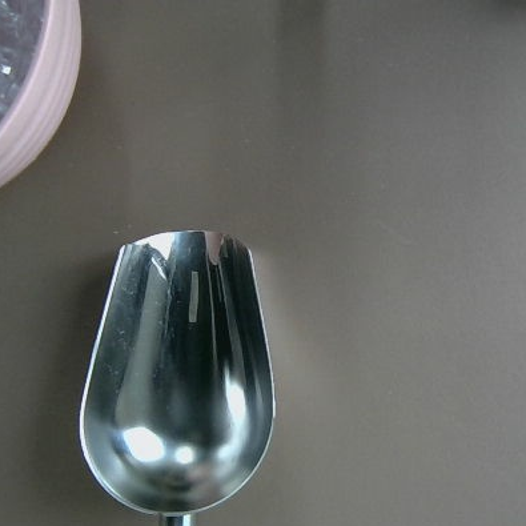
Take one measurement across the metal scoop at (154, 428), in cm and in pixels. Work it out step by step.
Physical span ≈ 9.6 cm
Endpoints: (82, 412), (264, 452)
Span in the image = sqrt((264 - 82)^2 + (452 - 412)^2) = 186 px
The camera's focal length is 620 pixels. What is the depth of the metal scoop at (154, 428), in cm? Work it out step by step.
Depth = focal length * physical span / span in the image = 620 * 9.6 / 186 = 32.0 cm
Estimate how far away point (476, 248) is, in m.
0.340
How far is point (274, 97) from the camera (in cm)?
34.3
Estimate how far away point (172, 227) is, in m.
0.347
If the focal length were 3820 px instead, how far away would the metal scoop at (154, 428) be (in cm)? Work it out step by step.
Depth = focal length * physical span / span in the image = 3820 * 9.6 / 186 = 197.2 cm
